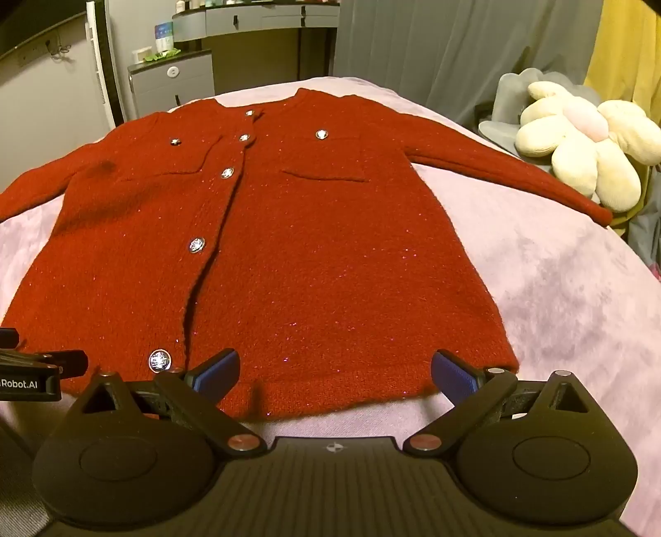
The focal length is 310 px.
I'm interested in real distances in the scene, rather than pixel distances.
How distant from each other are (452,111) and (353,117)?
36.21 inches

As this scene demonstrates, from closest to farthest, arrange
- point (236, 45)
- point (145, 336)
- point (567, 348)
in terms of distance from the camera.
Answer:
1. point (145, 336)
2. point (567, 348)
3. point (236, 45)

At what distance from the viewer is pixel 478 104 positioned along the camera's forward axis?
997mm

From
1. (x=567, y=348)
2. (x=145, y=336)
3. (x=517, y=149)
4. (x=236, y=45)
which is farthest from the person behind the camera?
(x=236, y=45)

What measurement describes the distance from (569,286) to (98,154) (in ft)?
2.320

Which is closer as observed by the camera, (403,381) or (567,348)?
(403,381)

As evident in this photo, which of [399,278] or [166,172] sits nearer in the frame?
[399,278]

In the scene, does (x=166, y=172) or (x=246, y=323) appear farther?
(x=166, y=172)

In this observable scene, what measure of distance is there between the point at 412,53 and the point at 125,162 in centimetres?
132.0

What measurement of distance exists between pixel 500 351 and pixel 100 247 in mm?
391

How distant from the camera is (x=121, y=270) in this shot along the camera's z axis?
24.0cm

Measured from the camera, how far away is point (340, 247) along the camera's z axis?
0.912 ft

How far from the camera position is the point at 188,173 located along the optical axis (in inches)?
13.19

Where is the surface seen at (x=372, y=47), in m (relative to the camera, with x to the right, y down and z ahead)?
(0.188, -1.202, 1.232)

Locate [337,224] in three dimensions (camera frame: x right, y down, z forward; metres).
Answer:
(0.002, -0.056, 0.298)

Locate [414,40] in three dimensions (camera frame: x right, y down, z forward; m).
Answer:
(0.354, -1.092, 1.042)

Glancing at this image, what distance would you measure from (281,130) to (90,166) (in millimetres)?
294

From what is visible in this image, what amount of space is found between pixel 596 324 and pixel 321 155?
410mm

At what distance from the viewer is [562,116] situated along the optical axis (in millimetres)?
597

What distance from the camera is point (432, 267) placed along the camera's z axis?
0.876 feet

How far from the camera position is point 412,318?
23.6 cm

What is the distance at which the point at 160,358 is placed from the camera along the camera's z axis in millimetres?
192

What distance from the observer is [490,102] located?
948 mm
